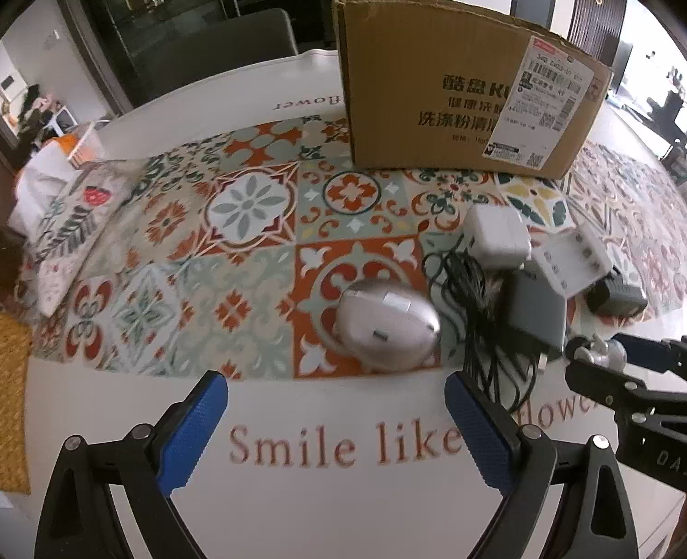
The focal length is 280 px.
Along the camera's viewing axis, the white table located at (321, 511) is 12.8 centimetres out.
The estimated depth of the silver mouse located at (387, 326) from the camera is 14.9 centimetres.
Looking at the spot at pixel (231, 224) and the spot at pixel (527, 328), the one further back is the spot at pixel (231, 224).
The depth of the spot at pixel (495, 506) is 11.7 centimetres.
The vector from the spot at pixel (405, 379) to the silver mouse located at (387, 326) has a length of 4.1 centimetres.
